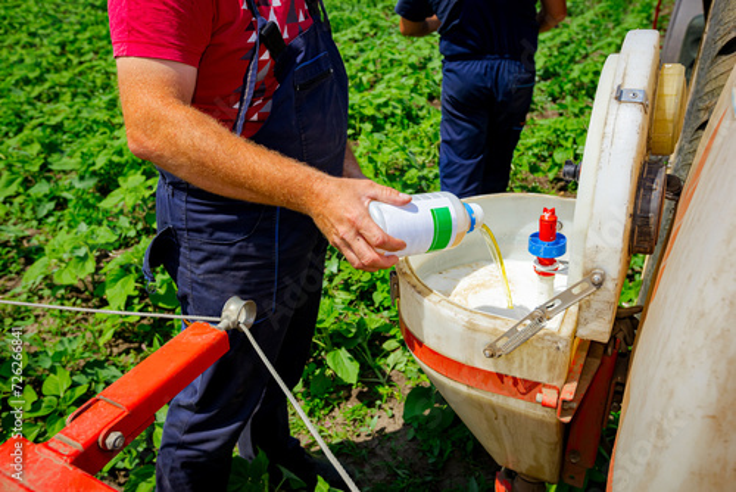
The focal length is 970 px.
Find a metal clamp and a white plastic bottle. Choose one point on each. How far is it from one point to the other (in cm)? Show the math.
Metal clamp: at (543, 315), depth: about 188.0 cm
White plastic bottle: at (427, 221), depth: about 206.1 cm
Difference across the image: about 28.4 cm
Depth difference = 206.1 - 188.0 = 18.1 cm
Distance = sqrt(difference across the image^2 + depth difference^2) = sqrt(28.4^2 + 18.1^2) = 33.7 cm
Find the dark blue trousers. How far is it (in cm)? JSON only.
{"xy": [482, 123], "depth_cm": 368.9}
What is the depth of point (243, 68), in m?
2.126
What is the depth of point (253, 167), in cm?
200.0
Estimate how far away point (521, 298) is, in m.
2.379
